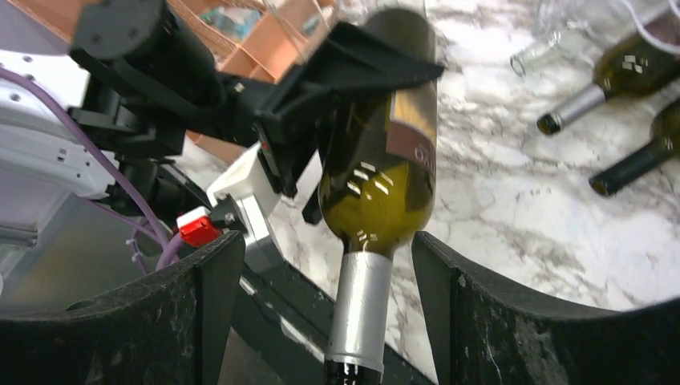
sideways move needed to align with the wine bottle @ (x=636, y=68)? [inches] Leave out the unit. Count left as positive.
-12.9
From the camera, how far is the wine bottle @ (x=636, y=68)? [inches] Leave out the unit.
14.8
